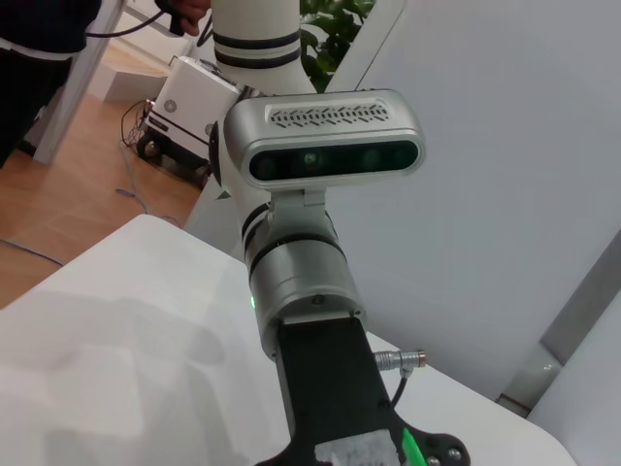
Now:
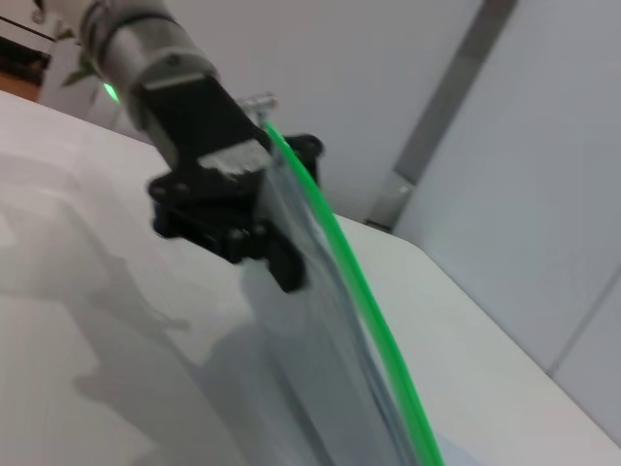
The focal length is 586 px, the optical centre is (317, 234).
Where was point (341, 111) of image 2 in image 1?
[485, 276]
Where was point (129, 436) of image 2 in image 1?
out of view
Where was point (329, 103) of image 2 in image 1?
[474, 267]
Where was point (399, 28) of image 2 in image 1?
[560, 201]
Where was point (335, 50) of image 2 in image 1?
[487, 216]
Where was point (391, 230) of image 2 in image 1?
[530, 413]
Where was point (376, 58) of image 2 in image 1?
[532, 228]
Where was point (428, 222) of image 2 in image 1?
[575, 414]
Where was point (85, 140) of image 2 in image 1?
[228, 280]
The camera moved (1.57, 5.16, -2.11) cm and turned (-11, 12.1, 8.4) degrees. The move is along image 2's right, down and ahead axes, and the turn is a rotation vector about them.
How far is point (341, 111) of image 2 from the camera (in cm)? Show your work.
Match in image 1: (485, 276)
Lens distortion: small
Without the rotation = (485, 276) rotated by (11, -12.1, -8.4) degrees = (354, 148)
Shift in y = 148 - 111 = 37 px
Pixels from centre = 148 - 234 = -86 px
Depth = (focal length × move down - pixels from centre × move ahead) / shift = (586 × 5.16 - (-86) × (-2.11)) / 37 = (3023.76 - 181.46) / 37 = 2842.3 / 37 = 76.8 cm
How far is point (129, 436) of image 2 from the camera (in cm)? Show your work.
Match in image 1: out of view, so can't triangulate
Depth by eye ≈ 26.9 cm
